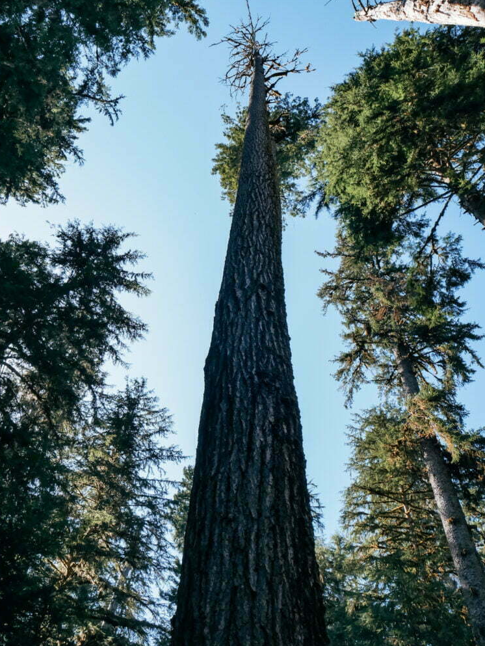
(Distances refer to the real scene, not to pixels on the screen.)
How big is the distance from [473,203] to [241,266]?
260 inches

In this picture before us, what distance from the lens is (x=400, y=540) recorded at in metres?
9.28

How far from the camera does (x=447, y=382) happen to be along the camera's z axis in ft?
33.3

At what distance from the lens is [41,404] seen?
8.30 metres

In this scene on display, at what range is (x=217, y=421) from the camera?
8.22 feet

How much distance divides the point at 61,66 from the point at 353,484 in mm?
12002

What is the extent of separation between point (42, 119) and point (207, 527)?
1034cm

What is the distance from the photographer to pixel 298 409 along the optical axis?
2743mm

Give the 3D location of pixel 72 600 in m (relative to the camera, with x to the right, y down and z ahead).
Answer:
(-3.40, 5.54, 6.78)

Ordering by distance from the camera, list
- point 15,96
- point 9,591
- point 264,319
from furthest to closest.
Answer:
point 15,96 → point 9,591 → point 264,319

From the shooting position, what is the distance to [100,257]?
402 inches

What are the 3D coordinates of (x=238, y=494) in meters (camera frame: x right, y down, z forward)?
(-0.02, 1.02, 2.03)

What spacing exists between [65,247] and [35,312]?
2.52 m

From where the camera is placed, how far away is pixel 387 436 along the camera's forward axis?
369 inches

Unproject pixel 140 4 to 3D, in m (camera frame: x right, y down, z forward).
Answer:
(-2.55, -7.95, 8.54)

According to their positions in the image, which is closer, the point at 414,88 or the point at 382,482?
the point at 414,88

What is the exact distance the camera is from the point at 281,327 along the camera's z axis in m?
3.29

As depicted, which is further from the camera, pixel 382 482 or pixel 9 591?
pixel 382 482

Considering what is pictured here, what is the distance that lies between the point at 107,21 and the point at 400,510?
1404cm

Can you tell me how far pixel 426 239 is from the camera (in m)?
8.57

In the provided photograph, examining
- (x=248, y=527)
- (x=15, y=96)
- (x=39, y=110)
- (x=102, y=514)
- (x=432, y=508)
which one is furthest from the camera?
(x=432, y=508)

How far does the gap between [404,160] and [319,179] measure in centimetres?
298
